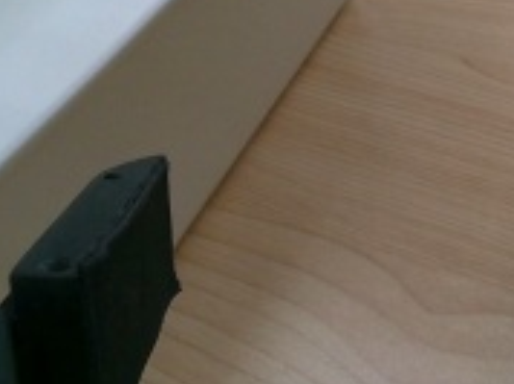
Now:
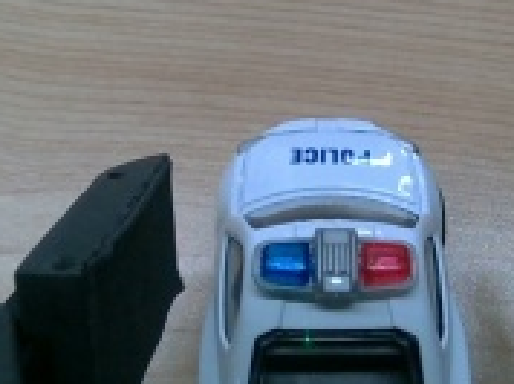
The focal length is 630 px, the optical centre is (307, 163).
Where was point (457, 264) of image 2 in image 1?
out of view
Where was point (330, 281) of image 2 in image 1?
out of view
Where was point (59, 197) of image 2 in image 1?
out of view
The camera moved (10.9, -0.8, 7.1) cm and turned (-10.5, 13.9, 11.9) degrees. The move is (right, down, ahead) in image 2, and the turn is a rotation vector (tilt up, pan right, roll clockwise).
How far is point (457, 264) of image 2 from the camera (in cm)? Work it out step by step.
Same point in image 1: out of view, so can't triangulate
Depth ≈ 12.4 cm
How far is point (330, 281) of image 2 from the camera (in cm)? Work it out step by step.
Same point in image 1: out of view, so can't triangulate
Depth ≈ 8.3 cm
